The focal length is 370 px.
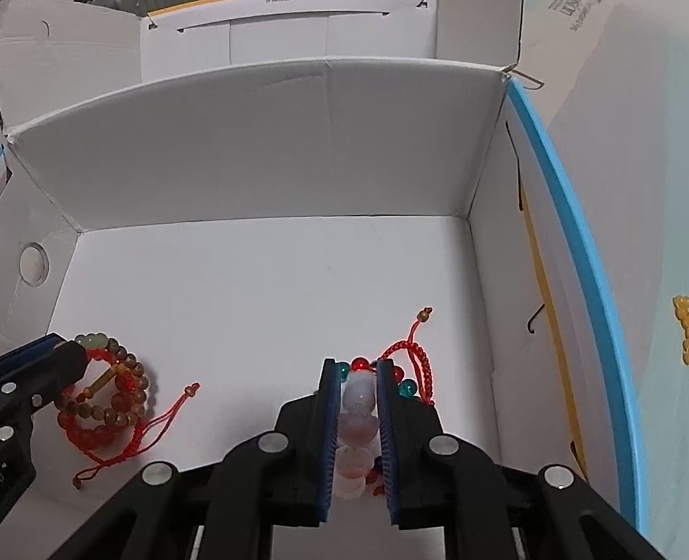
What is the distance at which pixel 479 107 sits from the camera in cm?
17.5

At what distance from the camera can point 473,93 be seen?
0.169 m

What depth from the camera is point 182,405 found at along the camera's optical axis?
0.659 feet

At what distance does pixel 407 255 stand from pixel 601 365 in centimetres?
16.0

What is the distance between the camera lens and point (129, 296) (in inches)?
9.43

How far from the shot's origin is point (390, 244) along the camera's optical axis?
0.811 feet

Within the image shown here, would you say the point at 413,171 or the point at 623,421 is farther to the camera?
the point at 413,171

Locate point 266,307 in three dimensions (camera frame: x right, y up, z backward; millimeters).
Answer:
(-49, -17, -230)

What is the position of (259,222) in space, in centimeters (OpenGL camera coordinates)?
(-6.1, 4.1, -26.2)

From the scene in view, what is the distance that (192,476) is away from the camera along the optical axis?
0.227 ft

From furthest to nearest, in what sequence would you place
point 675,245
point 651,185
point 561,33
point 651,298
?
point 561,33 > point 651,185 > point 675,245 > point 651,298

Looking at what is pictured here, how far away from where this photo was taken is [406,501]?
0.063 metres

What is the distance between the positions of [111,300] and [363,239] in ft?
0.627

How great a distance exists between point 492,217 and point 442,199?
49 millimetres

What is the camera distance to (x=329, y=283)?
23.6 cm

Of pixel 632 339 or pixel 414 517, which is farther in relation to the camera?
pixel 632 339

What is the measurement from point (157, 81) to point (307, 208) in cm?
13.2
